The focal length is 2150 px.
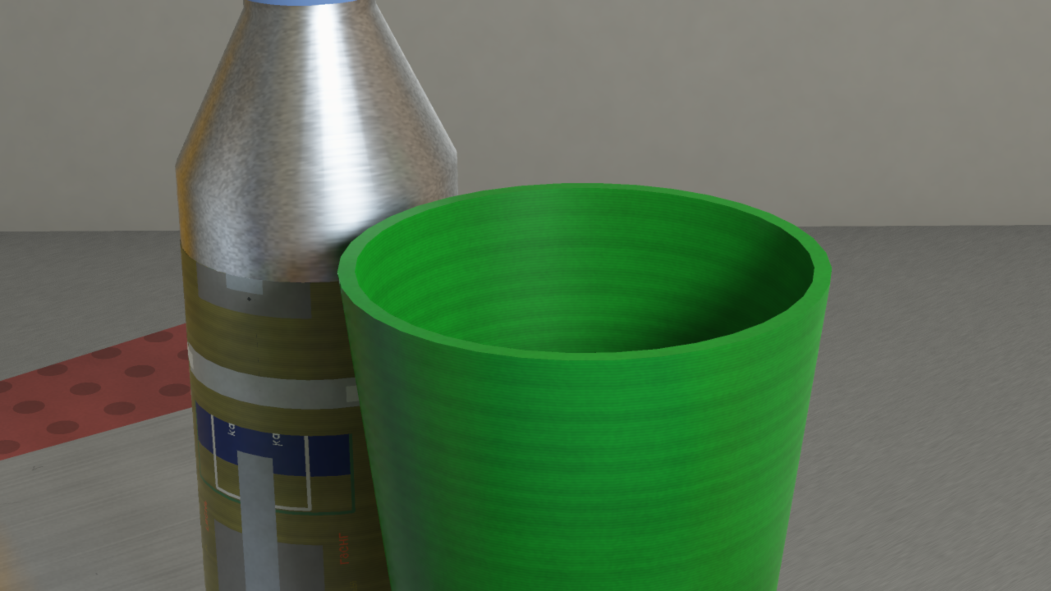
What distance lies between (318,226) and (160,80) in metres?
2.332

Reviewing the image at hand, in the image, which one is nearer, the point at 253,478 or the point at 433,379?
the point at 433,379

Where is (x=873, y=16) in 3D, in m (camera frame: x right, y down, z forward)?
(0.429, -0.345, 2.657)

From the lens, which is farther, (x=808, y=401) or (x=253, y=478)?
(x=253, y=478)

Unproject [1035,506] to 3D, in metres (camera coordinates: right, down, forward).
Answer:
(0.483, 0.200, 2.037)

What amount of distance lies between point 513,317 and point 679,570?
7.7 cm

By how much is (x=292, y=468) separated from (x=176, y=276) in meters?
2.218

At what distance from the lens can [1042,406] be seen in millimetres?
2246

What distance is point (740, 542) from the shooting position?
366 mm

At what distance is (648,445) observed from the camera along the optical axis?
346 mm

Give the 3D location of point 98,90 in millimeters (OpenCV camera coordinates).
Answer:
(-534, -257, 2696)

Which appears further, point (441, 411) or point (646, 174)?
point (646, 174)

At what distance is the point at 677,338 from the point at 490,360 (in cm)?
8.4

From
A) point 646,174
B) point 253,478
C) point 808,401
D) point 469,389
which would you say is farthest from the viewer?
point 646,174

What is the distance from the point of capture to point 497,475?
351 mm

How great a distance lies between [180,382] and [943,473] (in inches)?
62.62

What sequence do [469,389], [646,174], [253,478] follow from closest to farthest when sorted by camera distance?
[469,389] < [253,478] < [646,174]

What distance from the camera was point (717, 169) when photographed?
2732mm

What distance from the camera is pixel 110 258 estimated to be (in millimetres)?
2671

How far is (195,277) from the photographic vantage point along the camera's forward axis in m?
0.428

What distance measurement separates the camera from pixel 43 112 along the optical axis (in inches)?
106.59

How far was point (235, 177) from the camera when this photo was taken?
1.354 ft

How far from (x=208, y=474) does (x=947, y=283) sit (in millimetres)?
2203
